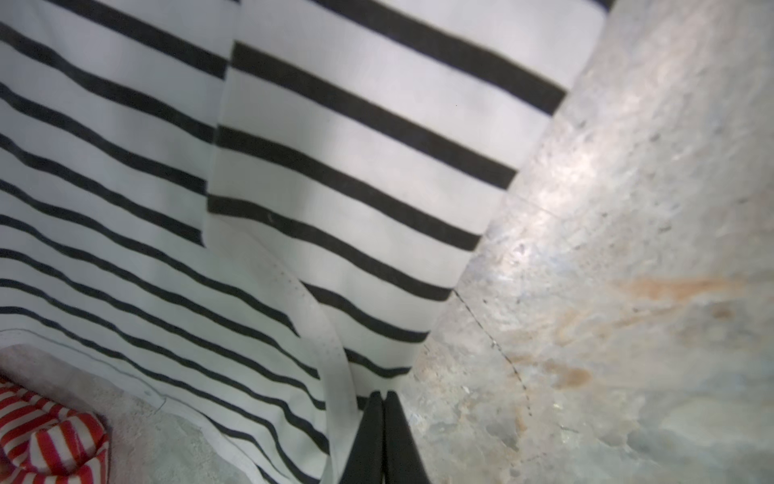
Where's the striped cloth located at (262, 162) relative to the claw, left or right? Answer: The answer is left.
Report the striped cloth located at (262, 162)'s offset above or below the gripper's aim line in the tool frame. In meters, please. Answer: Shift 0.072 meters up.
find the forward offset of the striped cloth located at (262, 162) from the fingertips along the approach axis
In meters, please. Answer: 0.024 meters from the fingertips.
